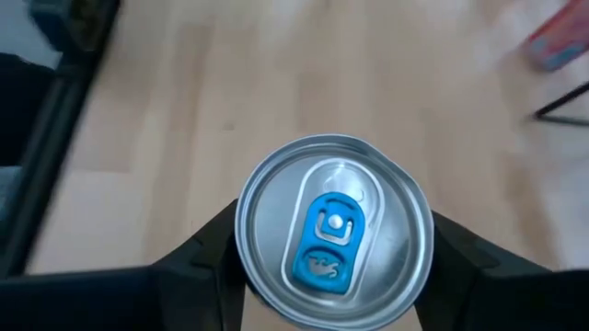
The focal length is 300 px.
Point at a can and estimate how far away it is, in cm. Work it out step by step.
Pixel: (334, 223)
Endpoints: (236, 232), (433, 232)
Size in the image = 433 - 236 = 197 px
Physical size ~ 5.2 cm
Distance from the camera = focal length * physical size / size in the image = 300 * 5.2 / 197 = 7.9 cm
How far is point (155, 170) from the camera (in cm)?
25.6
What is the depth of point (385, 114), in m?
0.334
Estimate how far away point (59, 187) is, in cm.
23.5
